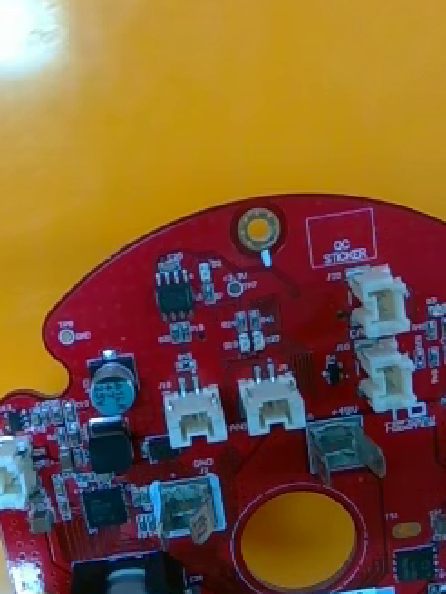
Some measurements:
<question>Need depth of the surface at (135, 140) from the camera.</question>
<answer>It's 12.5cm away.</answer>
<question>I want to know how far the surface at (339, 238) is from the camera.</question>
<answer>It's about 12.2cm away.</answer>
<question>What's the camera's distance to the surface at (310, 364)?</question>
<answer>12.5cm from the camera.</answer>
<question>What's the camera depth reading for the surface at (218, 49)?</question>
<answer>Its depth is about 12.4cm.</answer>
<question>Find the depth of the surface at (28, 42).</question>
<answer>Approximately 11.9cm.</answer>
